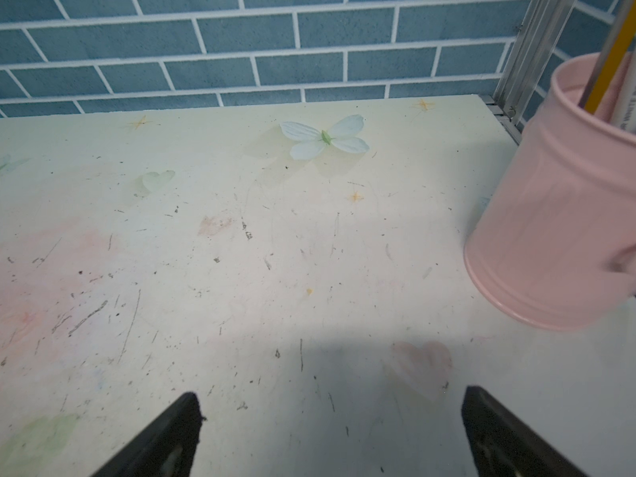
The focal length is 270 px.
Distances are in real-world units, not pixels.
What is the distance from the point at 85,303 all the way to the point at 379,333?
21.6 centimetres

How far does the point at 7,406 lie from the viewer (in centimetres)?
16.1

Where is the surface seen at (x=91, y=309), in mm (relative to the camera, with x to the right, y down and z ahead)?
(-166, 49, 199)

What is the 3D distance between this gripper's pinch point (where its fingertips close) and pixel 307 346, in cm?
7.9

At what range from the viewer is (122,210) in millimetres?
268

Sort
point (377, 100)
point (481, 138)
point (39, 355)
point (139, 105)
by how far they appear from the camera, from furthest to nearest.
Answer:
point (139, 105) > point (377, 100) > point (481, 138) > point (39, 355)

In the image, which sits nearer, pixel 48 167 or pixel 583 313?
pixel 583 313

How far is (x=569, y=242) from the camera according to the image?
0.13 m

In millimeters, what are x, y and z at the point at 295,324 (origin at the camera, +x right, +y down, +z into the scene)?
(-14, 55, 181)

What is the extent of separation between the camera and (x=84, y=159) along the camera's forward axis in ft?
1.09

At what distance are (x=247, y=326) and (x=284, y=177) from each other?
154mm

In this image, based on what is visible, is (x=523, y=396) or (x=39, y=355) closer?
(x=523, y=396)

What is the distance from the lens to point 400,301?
0.19 meters

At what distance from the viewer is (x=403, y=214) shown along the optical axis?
0.24 metres

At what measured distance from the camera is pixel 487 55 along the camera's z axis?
0.36m

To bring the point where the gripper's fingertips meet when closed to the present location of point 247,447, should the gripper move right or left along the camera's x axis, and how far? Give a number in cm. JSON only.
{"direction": "left", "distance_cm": 4.0}

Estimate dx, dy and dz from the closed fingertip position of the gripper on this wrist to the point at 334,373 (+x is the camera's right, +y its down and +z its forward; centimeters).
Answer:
(0.7, 2.3, 6.6)

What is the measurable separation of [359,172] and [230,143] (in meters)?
0.16

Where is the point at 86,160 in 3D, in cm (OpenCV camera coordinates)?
(-27.5, -8.6, 33.0)

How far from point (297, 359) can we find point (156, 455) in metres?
0.10

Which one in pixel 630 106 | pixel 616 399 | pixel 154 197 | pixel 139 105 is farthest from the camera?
pixel 139 105

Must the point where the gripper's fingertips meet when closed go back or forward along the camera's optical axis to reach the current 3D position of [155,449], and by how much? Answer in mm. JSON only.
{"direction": "back", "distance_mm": 23}

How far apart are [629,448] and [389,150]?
27.2 centimetres

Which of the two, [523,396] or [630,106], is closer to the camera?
[630,106]

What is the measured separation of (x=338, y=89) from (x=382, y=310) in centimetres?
33.9

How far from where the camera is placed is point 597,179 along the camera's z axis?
0.11 m

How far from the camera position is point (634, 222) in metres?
0.10
